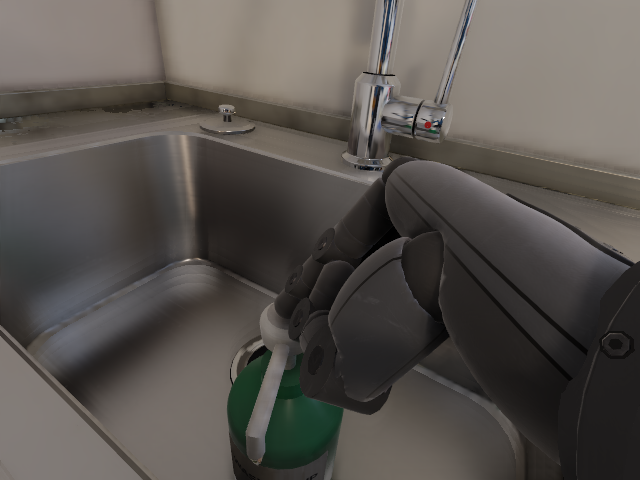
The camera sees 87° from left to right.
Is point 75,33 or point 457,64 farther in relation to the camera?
point 75,33

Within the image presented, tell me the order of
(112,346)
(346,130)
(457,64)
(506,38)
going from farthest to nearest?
(346,130) > (112,346) > (506,38) > (457,64)

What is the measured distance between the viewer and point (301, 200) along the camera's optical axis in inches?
13.77

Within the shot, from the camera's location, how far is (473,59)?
1.065 feet

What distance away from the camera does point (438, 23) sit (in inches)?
12.90

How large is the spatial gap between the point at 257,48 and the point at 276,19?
46 mm

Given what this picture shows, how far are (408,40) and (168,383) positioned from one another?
1.339 ft

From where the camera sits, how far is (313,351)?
0.112 meters

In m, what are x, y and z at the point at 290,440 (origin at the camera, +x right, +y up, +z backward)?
(-0.017, -0.113, -0.191)

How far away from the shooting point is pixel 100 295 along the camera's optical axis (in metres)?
0.386

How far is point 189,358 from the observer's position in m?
0.334

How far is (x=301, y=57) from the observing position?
1.369 feet

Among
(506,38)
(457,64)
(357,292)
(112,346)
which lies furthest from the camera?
(112,346)

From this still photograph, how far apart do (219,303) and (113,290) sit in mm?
124

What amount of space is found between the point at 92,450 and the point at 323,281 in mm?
91

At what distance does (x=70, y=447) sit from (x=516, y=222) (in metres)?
0.136

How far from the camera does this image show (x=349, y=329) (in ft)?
0.307

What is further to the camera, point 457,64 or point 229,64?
point 229,64

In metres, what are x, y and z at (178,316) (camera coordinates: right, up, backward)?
(-0.159, -0.086, -0.380)

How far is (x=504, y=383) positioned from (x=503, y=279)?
0.062 feet

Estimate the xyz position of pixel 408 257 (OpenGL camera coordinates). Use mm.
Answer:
(23, -5, -87)

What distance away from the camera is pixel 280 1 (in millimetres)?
402

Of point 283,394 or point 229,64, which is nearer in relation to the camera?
point 283,394
